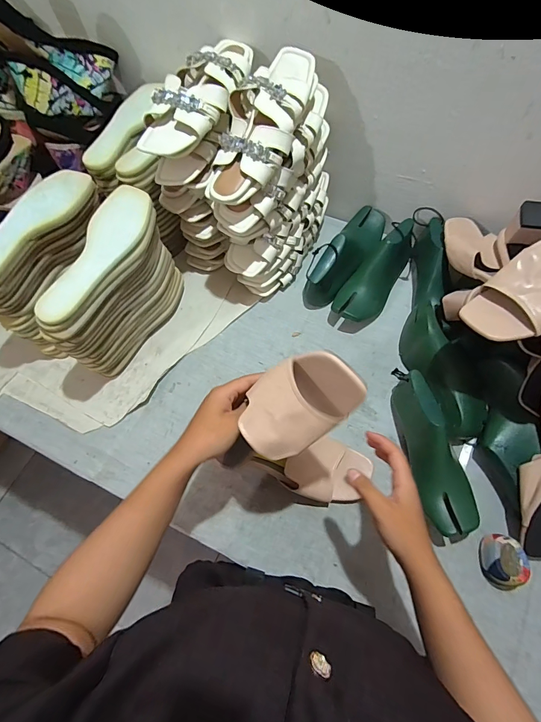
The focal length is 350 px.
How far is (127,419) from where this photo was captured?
0.61 m

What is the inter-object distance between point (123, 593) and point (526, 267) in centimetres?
58.4

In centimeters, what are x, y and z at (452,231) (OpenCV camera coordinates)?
(30.8, -21.9, 59.7)

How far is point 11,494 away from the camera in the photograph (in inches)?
50.94

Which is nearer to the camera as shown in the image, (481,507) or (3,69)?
(481,507)

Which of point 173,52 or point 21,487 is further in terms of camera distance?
point 21,487

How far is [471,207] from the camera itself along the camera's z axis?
0.62 metres

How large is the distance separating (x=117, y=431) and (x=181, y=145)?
1.491ft

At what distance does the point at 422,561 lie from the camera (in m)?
0.34

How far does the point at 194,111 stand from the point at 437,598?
63.8cm

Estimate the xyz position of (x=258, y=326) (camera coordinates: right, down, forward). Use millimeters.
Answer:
(-24, -67, 680)

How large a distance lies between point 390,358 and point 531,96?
40.2 cm

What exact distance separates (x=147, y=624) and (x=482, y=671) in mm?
284

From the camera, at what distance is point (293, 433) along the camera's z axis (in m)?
0.38

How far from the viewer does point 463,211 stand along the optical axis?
633 mm

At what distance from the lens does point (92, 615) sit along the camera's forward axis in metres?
0.33

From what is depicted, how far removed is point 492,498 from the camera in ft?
1.75

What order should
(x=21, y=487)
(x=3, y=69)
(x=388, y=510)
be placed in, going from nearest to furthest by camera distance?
(x=388, y=510) → (x=3, y=69) → (x=21, y=487)

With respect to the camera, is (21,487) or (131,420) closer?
(131,420)

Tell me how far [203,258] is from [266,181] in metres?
0.25

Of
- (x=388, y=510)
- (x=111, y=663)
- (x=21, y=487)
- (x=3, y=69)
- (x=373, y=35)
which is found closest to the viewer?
(x=111, y=663)

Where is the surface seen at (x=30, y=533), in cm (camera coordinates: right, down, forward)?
(-80.5, 57.9, 118.6)

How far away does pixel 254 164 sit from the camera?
0.48 metres
